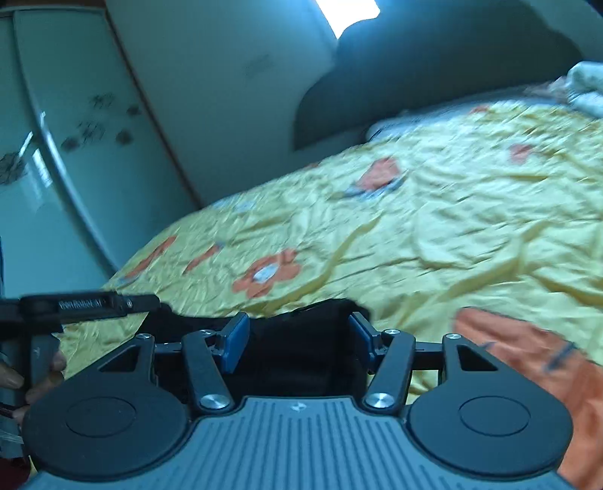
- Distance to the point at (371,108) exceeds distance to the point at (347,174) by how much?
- 78.3 cm
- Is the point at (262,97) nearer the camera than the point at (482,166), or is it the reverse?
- the point at (482,166)
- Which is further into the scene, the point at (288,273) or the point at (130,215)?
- the point at (130,215)
